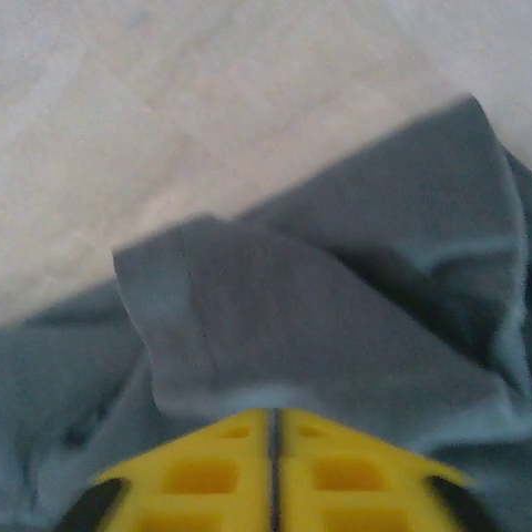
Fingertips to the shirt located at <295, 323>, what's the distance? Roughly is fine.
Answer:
2 inches.
